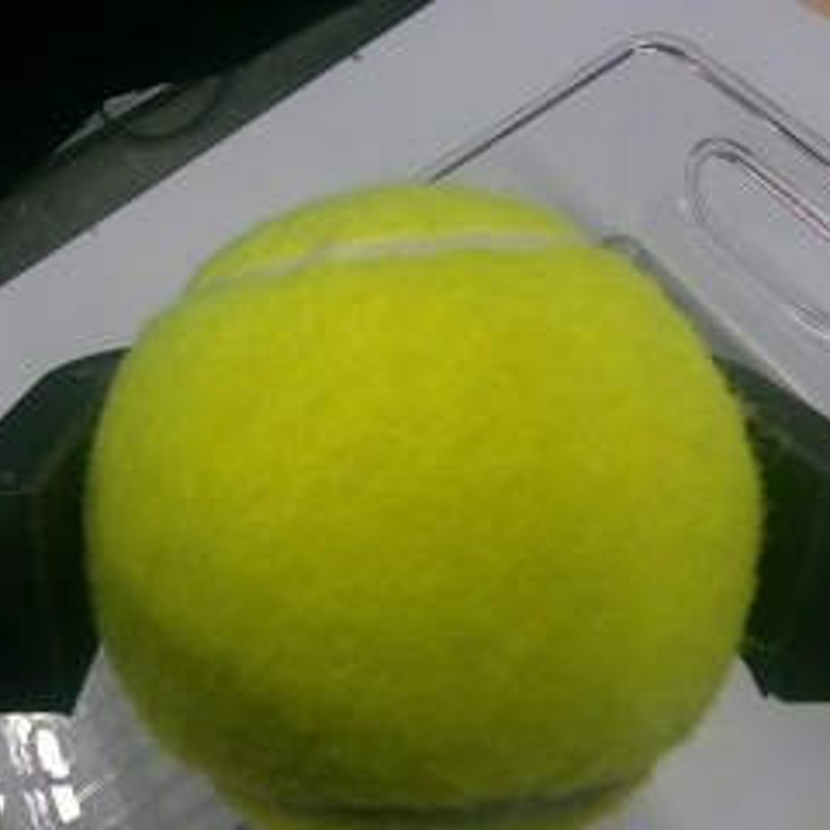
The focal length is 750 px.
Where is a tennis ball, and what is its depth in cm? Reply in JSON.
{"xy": [423, 506], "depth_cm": 6.3}
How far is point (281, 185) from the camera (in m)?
0.284
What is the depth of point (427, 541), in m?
0.063
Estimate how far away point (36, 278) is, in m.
0.293
